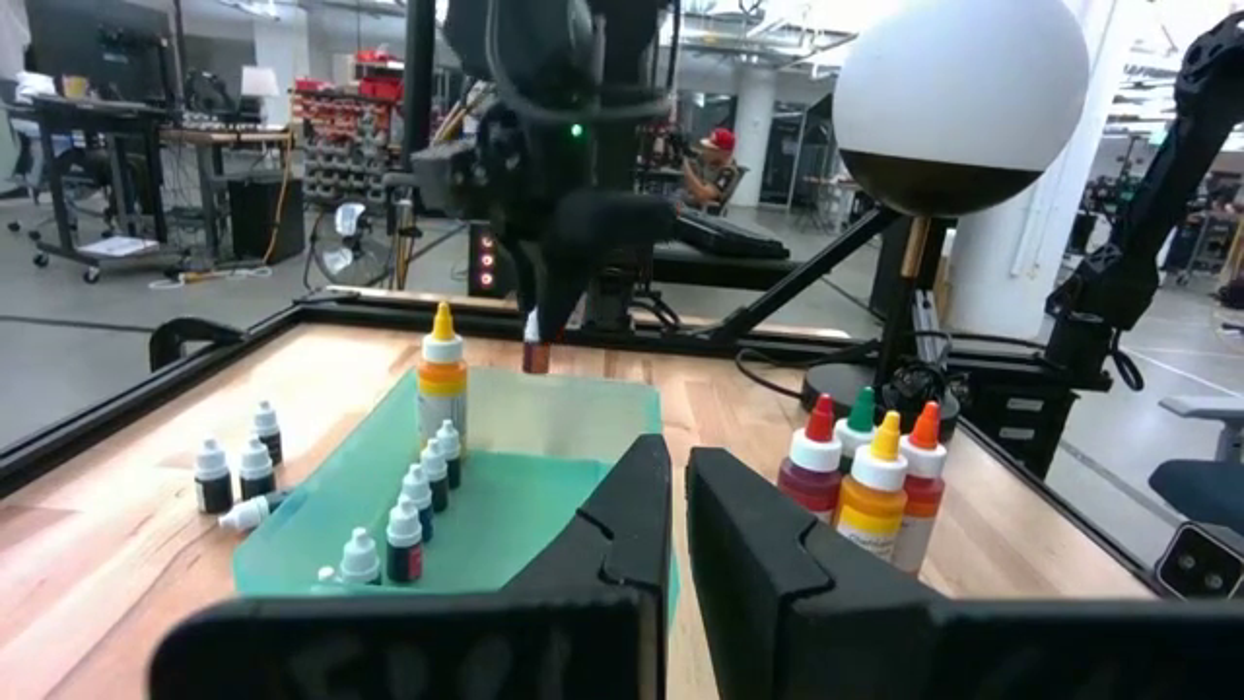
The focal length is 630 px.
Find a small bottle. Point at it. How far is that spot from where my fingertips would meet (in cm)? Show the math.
Where the fingertips would meet: pixel (686, 466), depth ≈ 11.0 cm
Small bottle: pixel (214, 485), depth ≈ 43.8 cm
Forward = object depth - fingertip depth = 43.8 - 11.0 = 32.8 cm
Right of the fingertips ≈ -30.0 cm
Down from the fingertips ≈ 7.1 cm
Distance = √(forward² + right² + down²) = √(32.8² + (-30.0)² + 7.1²) = 45.0 cm
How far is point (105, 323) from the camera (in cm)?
252.0
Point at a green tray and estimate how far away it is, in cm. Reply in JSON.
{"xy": [554, 426], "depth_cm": 58.9}
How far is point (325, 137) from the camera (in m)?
4.02
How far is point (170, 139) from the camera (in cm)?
342.2
